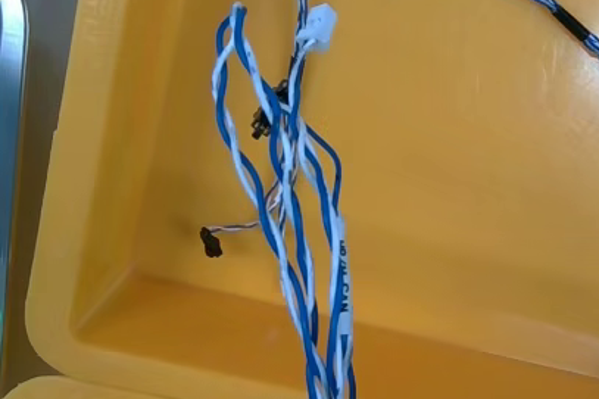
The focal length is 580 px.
Operator: Please report the distance between the lens and the white connector at column 320, row 25. Give it in inches. Answer in a sentence.
Robot: That's 9.7 inches.
Operator: need width of the white connector at column 320, row 25
Give it in inches. Answer in a sentence.
Robot: I'd say 0.5 inches.
